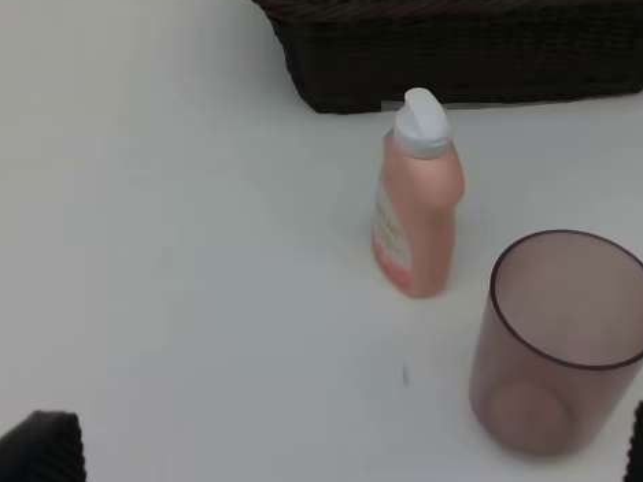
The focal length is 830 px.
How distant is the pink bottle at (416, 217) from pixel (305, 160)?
0.133 m
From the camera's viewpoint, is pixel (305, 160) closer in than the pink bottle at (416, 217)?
Nope
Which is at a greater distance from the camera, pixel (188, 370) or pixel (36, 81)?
Pixel (36, 81)
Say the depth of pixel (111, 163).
0.528 m
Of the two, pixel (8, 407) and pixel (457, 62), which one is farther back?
Pixel (457, 62)
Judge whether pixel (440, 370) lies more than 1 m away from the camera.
Nope
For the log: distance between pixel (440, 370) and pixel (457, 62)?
0.199 m
